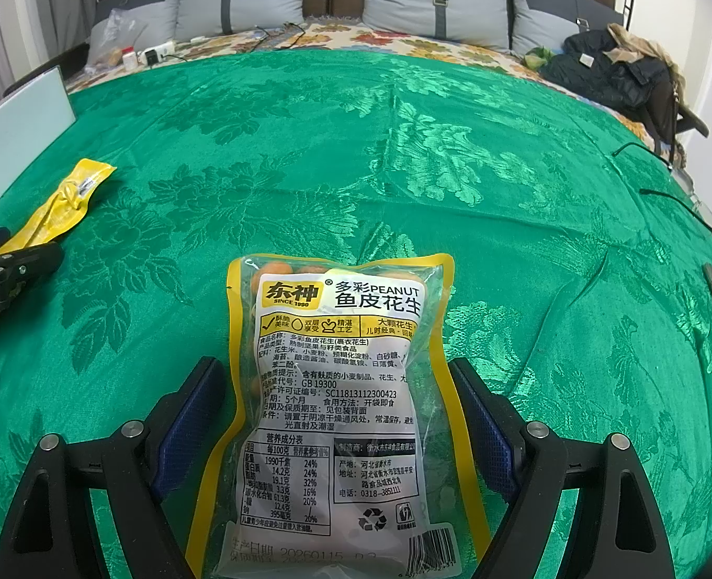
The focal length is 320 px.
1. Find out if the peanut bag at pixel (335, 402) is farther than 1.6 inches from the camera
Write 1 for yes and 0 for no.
1
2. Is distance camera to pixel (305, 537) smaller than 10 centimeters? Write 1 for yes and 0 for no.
1
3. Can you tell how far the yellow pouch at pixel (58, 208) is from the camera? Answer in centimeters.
15.6 centimeters
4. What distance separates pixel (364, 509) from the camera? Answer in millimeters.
74 millimeters
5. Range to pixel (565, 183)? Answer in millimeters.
210 millimeters
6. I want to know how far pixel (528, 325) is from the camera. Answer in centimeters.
13.5 centimeters
